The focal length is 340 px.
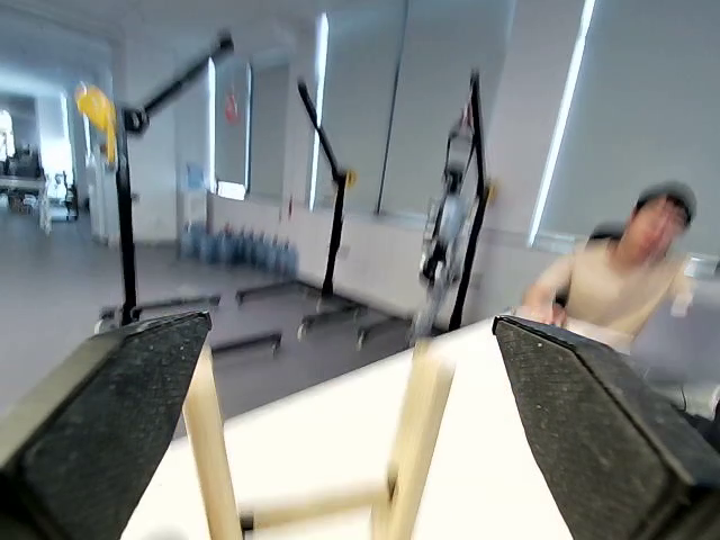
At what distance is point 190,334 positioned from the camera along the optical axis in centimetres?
8.9

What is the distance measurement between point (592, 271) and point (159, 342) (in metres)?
1.38

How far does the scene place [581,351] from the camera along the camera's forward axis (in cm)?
6.7

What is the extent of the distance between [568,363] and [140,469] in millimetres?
88

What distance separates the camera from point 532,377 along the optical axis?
0.260ft

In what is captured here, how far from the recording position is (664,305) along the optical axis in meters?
0.86

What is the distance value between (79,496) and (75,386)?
0.02 m

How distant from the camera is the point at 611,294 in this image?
3.736 ft

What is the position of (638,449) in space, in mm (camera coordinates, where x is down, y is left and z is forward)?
(23, -42, 51)

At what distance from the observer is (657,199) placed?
1.01 meters

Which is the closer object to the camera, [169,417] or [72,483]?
[72,483]

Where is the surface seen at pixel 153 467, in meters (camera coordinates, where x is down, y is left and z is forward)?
(0.037, 0.045, 0.073)

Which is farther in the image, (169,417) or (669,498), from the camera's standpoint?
(169,417)

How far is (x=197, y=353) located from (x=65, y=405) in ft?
0.14

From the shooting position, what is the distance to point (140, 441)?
68mm

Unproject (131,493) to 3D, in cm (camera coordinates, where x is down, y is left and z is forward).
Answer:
(3.8, 4.4, 6.5)

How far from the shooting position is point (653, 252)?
102.1cm

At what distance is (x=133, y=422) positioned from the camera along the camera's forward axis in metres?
0.07
